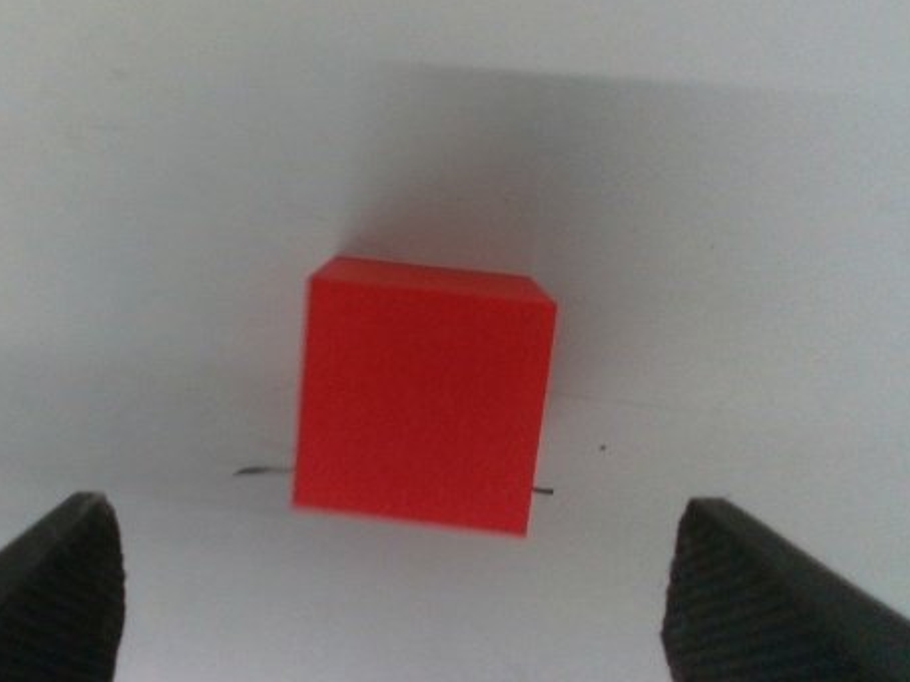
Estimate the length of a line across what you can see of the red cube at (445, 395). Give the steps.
Actual span ≈ 4.5 cm
Edges: (303, 377), (541, 408)
Apparent span = √((541 − 303)² + (408 − 377)²) = 240 px
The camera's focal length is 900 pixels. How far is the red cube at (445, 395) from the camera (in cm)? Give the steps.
Distance from the camera = focal length × actual span / apparent span = 900 × 4.5 / 240 = 16.9 cm
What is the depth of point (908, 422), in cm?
21.6
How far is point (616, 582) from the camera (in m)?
0.229
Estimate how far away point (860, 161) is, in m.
0.209
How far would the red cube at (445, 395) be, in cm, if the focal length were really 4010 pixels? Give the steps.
Distance from the camera = focal length × actual span / apparent span = 4010 × 4.5 / 240 = 75.2 cm
